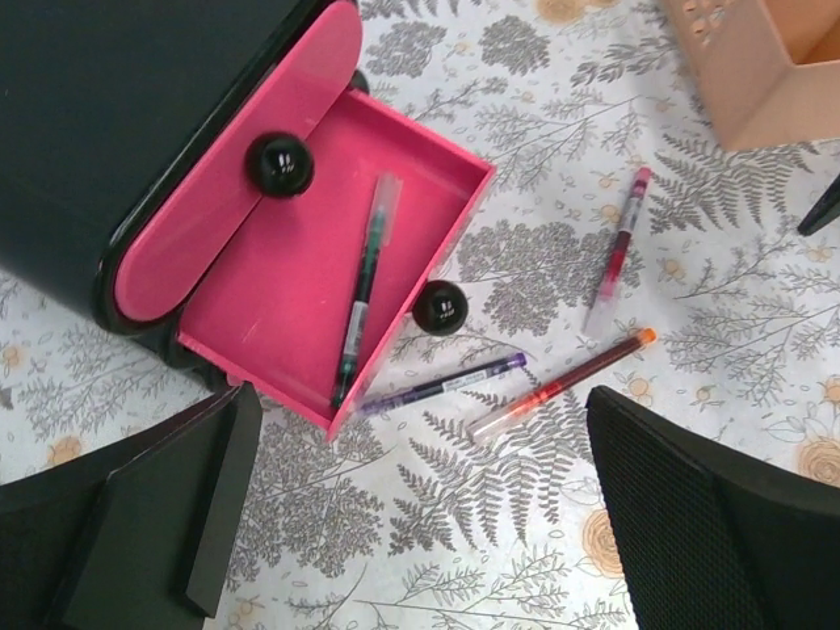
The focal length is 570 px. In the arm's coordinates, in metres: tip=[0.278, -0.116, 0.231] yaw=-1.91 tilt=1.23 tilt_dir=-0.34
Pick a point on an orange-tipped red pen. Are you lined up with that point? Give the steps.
Orange-tipped red pen: pixel (562, 382)
Where the gripper would land if lowered vertically: (420, 473)
Offset right in the image ≈ 0.091 m
Offset up in the image ≈ 0.057 m
Image right, in the arm's axes = (cos(yaw), sin(yaw)) = (cos(-1.91), sin(-1.91)) = (-0.333, -0.943)
Image up, in the arm's axes = (-sin(yaw), cos(yaw)) = (0.943, -0.333)
Move = offset right * image right + offset up * image up = 0.091 * (-0.333, -0.943) + 0.057 * (0.943, -0.333) = (0.023, -0.105) m
Goal = tip + move = (0.278, -0.116) + (0.023, -0.105) = (0.301, -0.221) m
Distance to move = sqrt(0.023^2 + (-0.105)^2) = 0.107 m
Lined up (within 0.02 m)? 0.107 >= 0.02, so no
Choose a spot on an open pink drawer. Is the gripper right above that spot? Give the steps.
Open pink drawer: pixel (263, 289)
Where the gripper would land if lowered vertically: (420, 473)
Offset right in the image ≈ -0.088 m
Offset up in the image ≈ 0.092 m
Image right, in the arm's axes = (cos(yaw), sin(yaw)) = (cos(-1.91), sin(-1.91)) = (-0.333, -0.943)
Image up, in the arm's axes = (-sin(yaw), cos(yaw)) = (0.943, -0.333)
Move = offset right * image right + offset up * image up = -0.088 * (-0.333, -0.943) + 0.092 * (0.943, -0.333) = (0.116, 0.052) m
Goal = tip + move = (0.278, -0.116) + (0.116, 0.052) = (0.394, -0.064) m
Distance to move = sqrt(0.116^2 + 0.052^2) = 0.127 m
Lined up (within 0.02 m)? 0.127 >= 0.02, so no
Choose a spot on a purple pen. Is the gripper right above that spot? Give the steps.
Purple pen: pixel (441, 385)
Where the gripper would land if lowered vertically: (420, 473)
Offset right in the image ≈ 0.014 m
Offset up in the image ≈ 0.055 m
Image right, in the arm's axes = (cos(yaw), sin(yaw)) = (cos(-1.91), sin(-1.91)) = (-0.333, -0.943)
Image up, in the arm's axes = (-sin(yaw), cos(yaw)) = (0.943, -0.333)
Move = offset right * image right + offset up * image up = 0.014 * (-0.333, -0.943) + 0.055 * (0.943, -0.333) = (0.047, -0.032) m
Goal = tip + move = (0.278, -0.116) + (0.047, -0.032) = (0.325, -0.148) m
Distance to move = sqrt(0.047^2 + (-0.032)^2) = 0.057 m
Lined up (within 0.02 m)? 0.057 >= 0.02, so no
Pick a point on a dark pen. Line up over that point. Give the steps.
Dark pen: pixel (364, 292)
Where the gripper would land if lowered vertically: (420, 473)
Offset right in the image ≈ -0.032 m
Offset up in the image ≈ 0.090 m
Image right, in the arm's axes = (cos(yaw), sin(yaw)) = (cos(-1.91), sin(-1.91)) = (-0.333, -0.943)
Image up, in the arm's axes = (-sin(yaw), cos(yaw)) = (0.943, -0.333)
Move = offset right * image right + offset up * image up = -0.032 * (-0.333, -0.943) + 0.090 * (0.943, -0.333) = (0.096, 0.000) m
Goal = tip + move = (0.278, -0.116) + (0.096, 0.000) = (0.374, -0.116) m
Distance to move = sqrt(0.096^2 + 0.000^2) = 0.096 m
Lined up to begin with (within 0.02 m)? 0.096 >= 0.02, so no
